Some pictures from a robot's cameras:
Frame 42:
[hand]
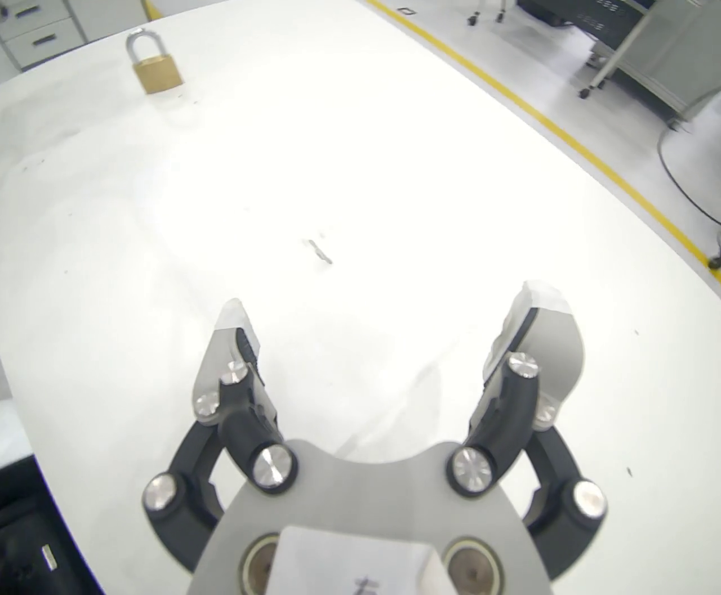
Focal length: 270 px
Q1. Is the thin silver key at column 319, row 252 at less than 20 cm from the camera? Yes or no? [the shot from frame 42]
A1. No

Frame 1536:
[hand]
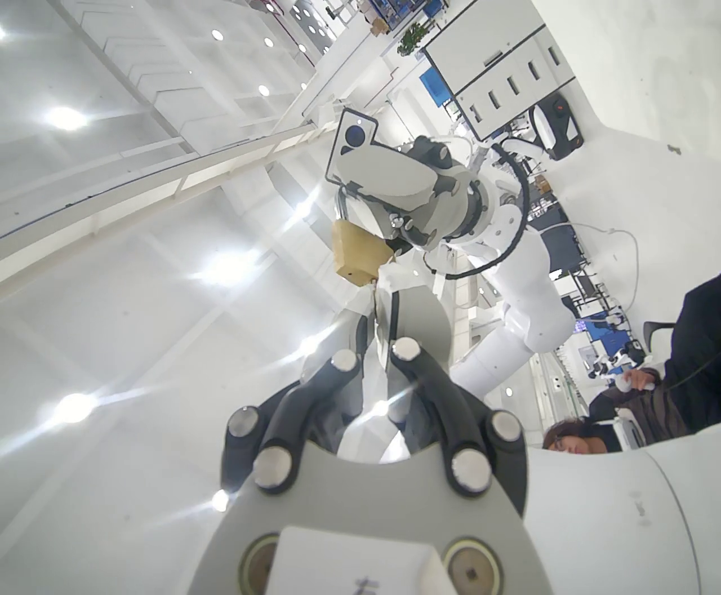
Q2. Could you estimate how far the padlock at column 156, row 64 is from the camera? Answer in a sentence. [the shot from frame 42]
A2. It's about 27.9 cm away.

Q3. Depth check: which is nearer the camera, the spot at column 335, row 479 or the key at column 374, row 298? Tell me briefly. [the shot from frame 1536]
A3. Closer: the spot at column 335, row 479

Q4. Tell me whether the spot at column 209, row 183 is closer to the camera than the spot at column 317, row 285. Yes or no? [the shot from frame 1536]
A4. Yes

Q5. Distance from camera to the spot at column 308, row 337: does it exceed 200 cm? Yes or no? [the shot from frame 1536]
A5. Yes

